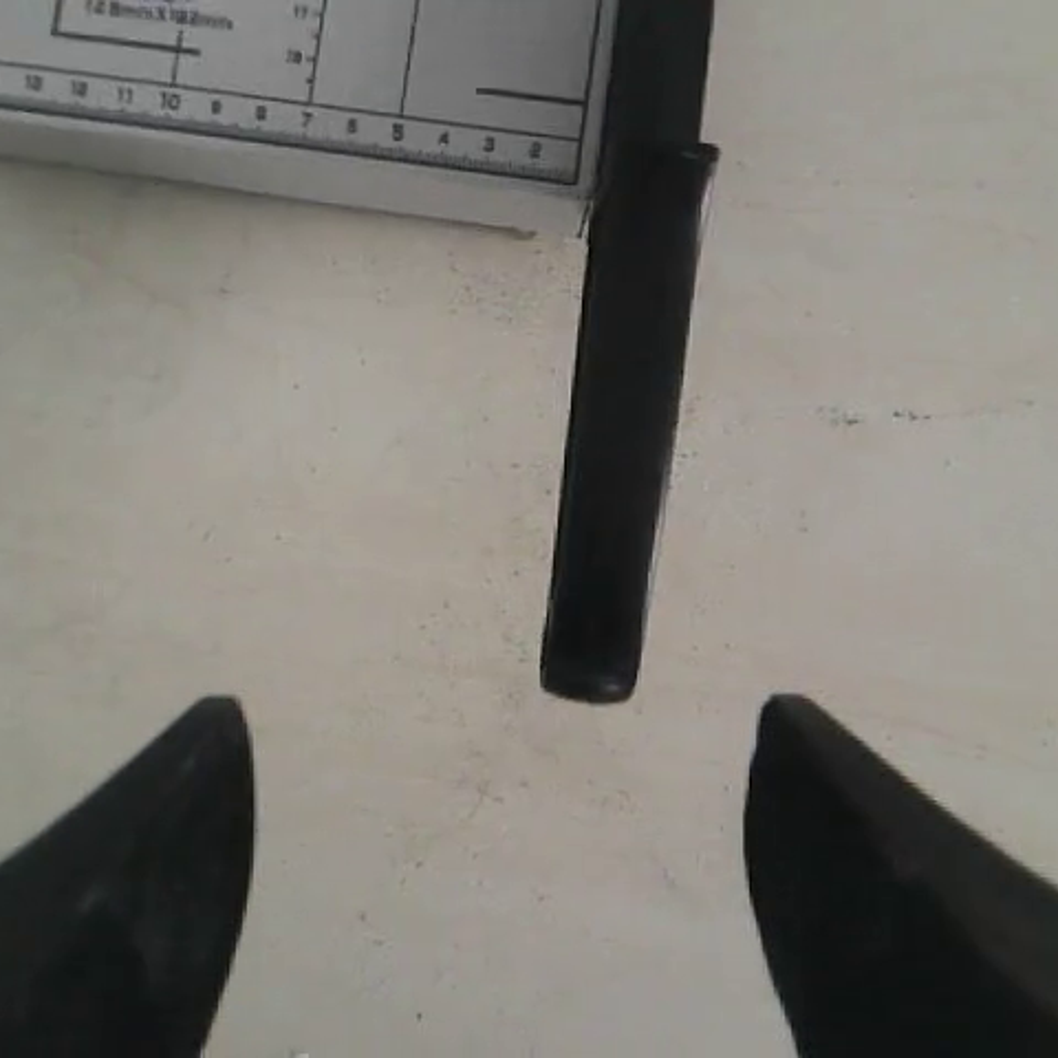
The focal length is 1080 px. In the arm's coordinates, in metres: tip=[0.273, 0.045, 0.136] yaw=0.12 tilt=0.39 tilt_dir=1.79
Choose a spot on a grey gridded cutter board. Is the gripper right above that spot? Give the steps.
Grey gridded cutter board: at (439, 109)
Going straight down, the gripper lands at: (518, 633)
Error right in the image ≈ -0.020 m
Error up in the image ≈ 0.116 m
Image right, in the arm's axes = (cos(yaw), sin(yaw)) = (cos(0.12), sin(0.12)) = (0.993, 0.120)
Image up, in the arm's axes = (-sin(yaw), cos(yaw)) = (-0.120, 0.993)
Move = error right · image right + error up · image up = -0.020 · (0.993, 0.120) + 0.116 · (-0.120, 0.993) = (-0.034, 0.113) m
Goal = tip + move = (0.273, 0.045) + (-0.034, 0.113) = (0.239, 0.158) m
Distance to move = √((-0.034)² + 0.113²) = 0.118 m
Lined up (within 0.02 m)? 0.118 ≥ 0.02, so no
